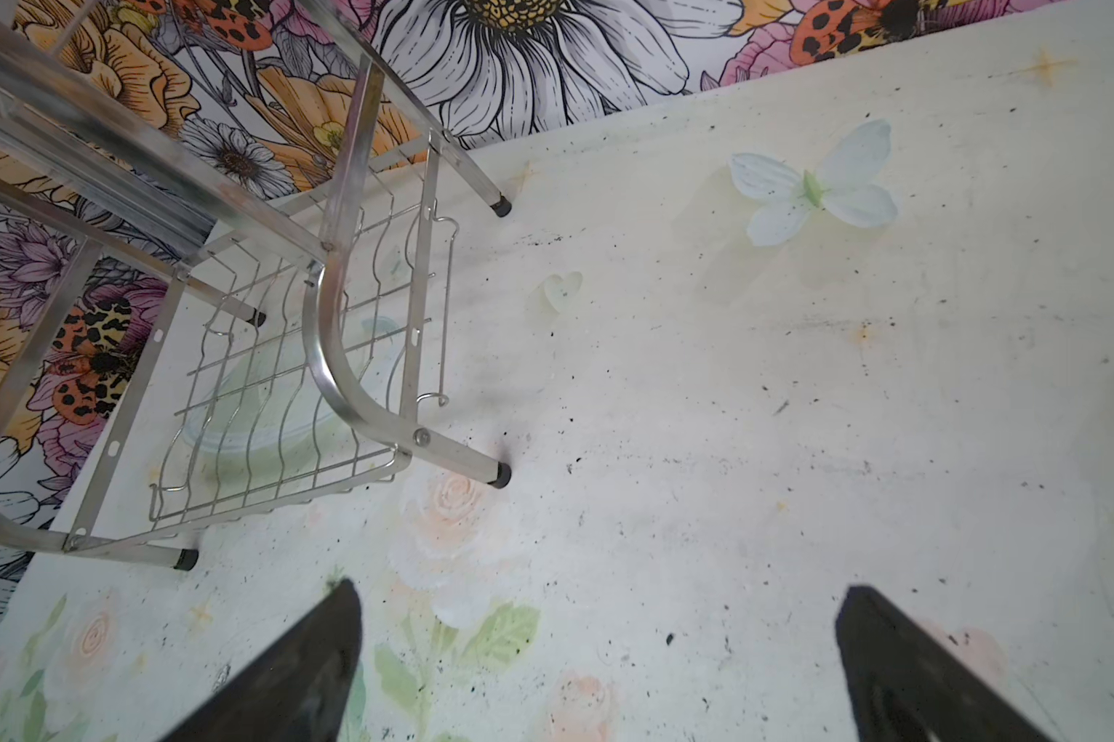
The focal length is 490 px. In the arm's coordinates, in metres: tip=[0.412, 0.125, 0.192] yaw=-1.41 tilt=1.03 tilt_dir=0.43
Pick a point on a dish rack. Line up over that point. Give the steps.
Dish rack: pixel (310, 323)
Going straight down, the gripper lands at: (744, 621)
Gap right in the picture ≈ -0.159 m
Gap up in the picture ≈ 0.115 m
Picture right, in the arm's axes = (cos(yaw), sin(yaw)) = (cos(-1.41), sin(-1.41)) = (0.160, -0.987)
Picture up, in the arm's axes = (-sin(yaw), cos(yaw)) = (0.987, 0.160)
Move = gap right × picture right + gap up × picture up = -0.159 × (0.160, -0.987) + 0.115 × (0.987, 0.160) = (0.088, 0.175) m
Goal = tip + move = (0.412, 0.125) + (0.088, 0.175) = (0.500, 0.300) m
Distance to move = √(0.088² + 0.175²) = 0.196 m
Already lined up (within 0.02 m)? 0.196 ≥ 0.02, so no
